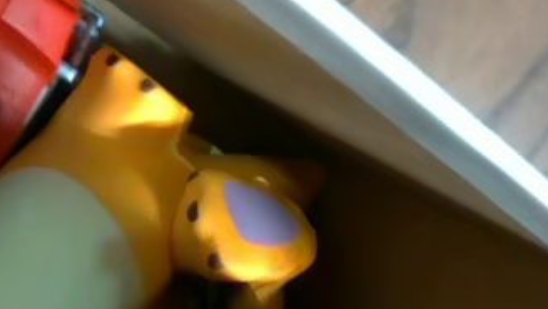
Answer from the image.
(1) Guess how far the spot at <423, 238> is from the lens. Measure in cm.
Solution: 11.7 centimetres
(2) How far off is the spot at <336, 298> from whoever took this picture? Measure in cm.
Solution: 13.5 centimetres
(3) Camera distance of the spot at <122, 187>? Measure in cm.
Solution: 9.0 centimetres
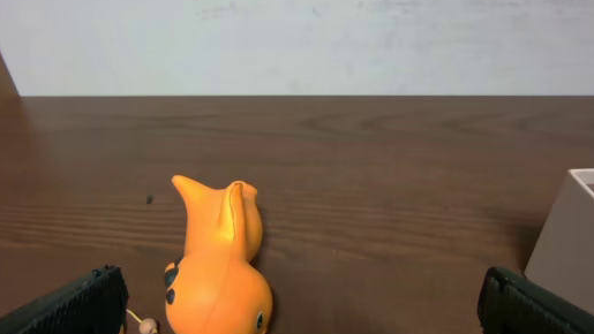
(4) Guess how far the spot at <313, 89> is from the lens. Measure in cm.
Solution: 59.6 centimetres
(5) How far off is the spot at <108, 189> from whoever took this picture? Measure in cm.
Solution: 41.3 centimetres
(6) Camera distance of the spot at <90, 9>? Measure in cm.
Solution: 55.2 centimetres
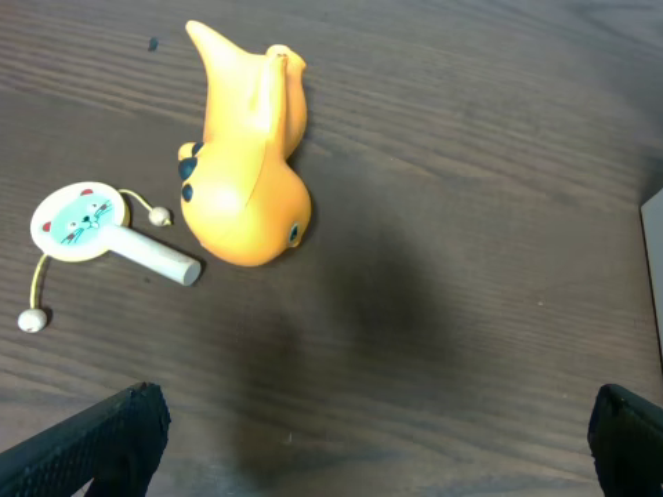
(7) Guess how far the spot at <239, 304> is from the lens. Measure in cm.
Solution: 26.0 centimetres
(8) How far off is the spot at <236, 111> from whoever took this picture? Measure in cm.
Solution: 24.5 centimetres
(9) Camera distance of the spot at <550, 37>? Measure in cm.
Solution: 39.3 centimetres
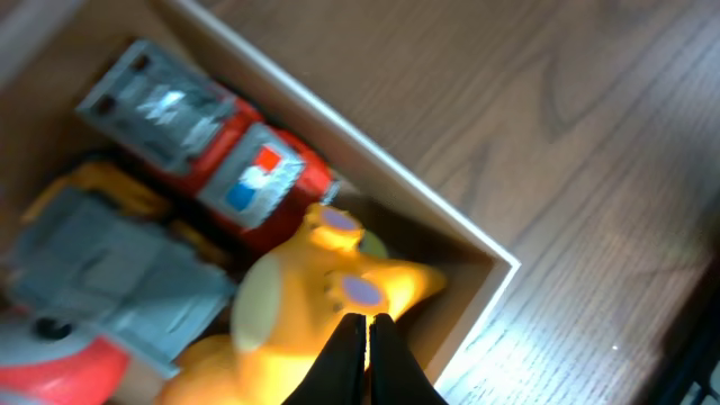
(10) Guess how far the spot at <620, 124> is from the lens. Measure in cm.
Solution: 26.5 centimetres
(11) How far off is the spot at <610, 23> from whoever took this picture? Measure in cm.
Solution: 26.7 centimetres
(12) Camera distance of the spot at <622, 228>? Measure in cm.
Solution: 26.2 centimetres
